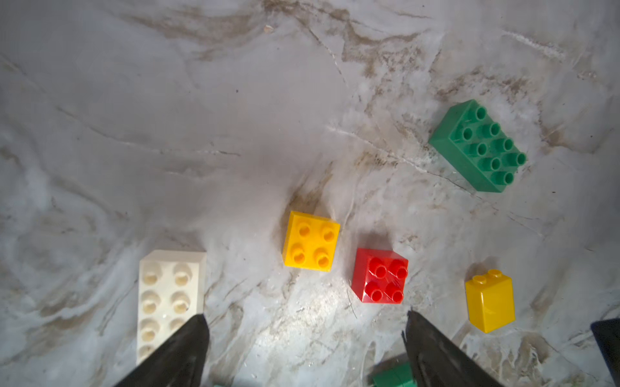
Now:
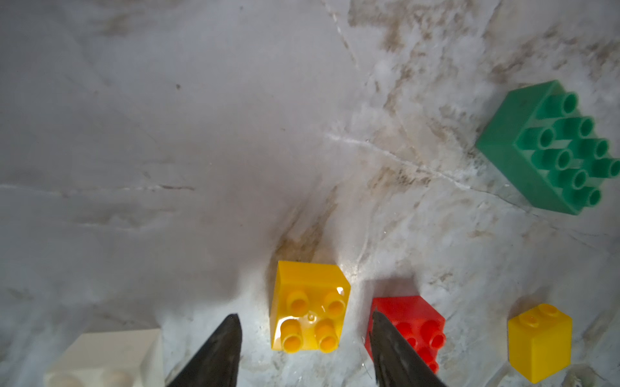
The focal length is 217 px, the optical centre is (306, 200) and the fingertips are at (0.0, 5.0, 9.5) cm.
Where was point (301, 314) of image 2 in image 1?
[306, 238]
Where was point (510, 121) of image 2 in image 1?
[447, 124]
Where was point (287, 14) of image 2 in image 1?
[304, 53]
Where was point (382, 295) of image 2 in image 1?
[364, 246]
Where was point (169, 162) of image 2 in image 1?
[226, 136]
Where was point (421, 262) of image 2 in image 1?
[393, 224]
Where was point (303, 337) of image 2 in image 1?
[306, 256]
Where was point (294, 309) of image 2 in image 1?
[301, 235]
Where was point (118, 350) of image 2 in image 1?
[180, 259]
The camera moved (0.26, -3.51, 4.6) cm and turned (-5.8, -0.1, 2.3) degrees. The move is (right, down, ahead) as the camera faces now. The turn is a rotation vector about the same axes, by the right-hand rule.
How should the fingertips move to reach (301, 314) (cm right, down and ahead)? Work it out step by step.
In image 1: (306, 238)
Lens distortion: small
Corrected for the turn = (306, 238) rotated by (5.8, 0.1, -2.3) degrees = (307, 216)
Parallax in y = 216 − 314 = -98 px
Pixels from centre = 216 − 200 = 16 px
Depth = (focal length × move down − pixels from centre × move ahead) ÷ parallax = (217 × (-3.51) − 16 × 4.6) ÷ (-98) = (-761.67 − 73.6) ÷ (-98) = -835.27 ÷ (-98) = 8.5 cm
Right of the camera ≈ -0.2 cm
Down from the camera ≈ 4.2 cm
From the fingertips = (right, down, depth) − fingertips = (-0.2, 4.2, 8.5) − (0.0, 5.0, 9.5) = (-0.2, -0.8, -1.0) cm
Is that point where the fingertips would close? maybe
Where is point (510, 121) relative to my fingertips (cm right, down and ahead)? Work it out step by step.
In image 1: (447, 124)
Lens distortion: small
Corrected for the turn = (447, 124) rotated by (5.8, 0.1, -2.3) degrees = (450, 92)
Parallax in x = 450 − 510 = -60 px
Pixels from centre = 450 − 306 = 144 px
Depth = (focal length × move right − pixels from centre × move ahead) ÷ parallax = (217 × 0.26 − 144 × 4.6) ÷ (-60) = (56.42 − 662.4) ÷ (-60) = -605.98 ÷ (-60) = 10.1 cm
Right of the camera ≈ 9.5 cm
Down from the camera ≈ -3.5 cm
From the fingertips = (right, down, depth) − fingertips = (9.5, -3.5, 10.1) − (0.0, 5.0, 9.5) = (9.5, -8.5, 0.6) cm
Is that point where the fingertips would close? no
